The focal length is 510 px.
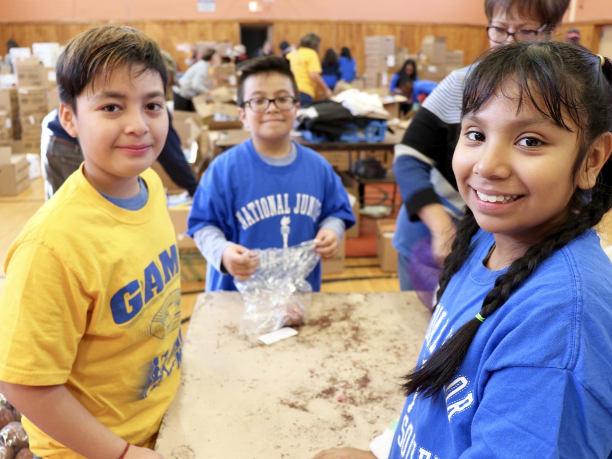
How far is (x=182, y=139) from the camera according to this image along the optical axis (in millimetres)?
4957

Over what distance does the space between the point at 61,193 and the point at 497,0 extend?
1205mm

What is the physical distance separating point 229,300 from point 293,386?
51cm

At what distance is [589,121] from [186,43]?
44.5 feet

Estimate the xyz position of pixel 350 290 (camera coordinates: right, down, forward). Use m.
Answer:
(0.33, 0.46, 3.88)

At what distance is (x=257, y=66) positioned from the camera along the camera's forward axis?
1992 mm

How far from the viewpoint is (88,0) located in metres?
12.5

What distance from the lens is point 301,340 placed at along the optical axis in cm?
150

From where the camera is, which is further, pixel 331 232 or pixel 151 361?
pixel 331 232

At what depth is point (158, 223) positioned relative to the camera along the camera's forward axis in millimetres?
1262

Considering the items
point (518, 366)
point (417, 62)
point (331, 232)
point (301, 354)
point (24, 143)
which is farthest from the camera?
point (417, 62)

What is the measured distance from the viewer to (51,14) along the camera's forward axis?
41.2ft

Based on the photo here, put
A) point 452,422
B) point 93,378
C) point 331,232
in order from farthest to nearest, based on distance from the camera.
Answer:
point 331,232
point 93,378
point 452,422

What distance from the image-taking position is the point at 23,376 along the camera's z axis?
2.88 ft

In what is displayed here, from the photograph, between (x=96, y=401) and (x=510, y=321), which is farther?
(x=96, y=401)

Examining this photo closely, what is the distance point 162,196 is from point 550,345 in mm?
1059

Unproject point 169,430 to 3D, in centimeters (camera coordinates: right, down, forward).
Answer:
(-30, 45, 113)

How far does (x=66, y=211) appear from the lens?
1.00 metres

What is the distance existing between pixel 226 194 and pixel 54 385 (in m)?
1.08

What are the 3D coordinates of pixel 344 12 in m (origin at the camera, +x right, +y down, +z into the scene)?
(1.00, -5.66, 13.37)

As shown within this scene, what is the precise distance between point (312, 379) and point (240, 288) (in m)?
0.48

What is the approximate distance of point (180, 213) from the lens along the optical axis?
3.68 metres

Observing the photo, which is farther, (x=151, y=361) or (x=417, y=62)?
(x=417, y=62)
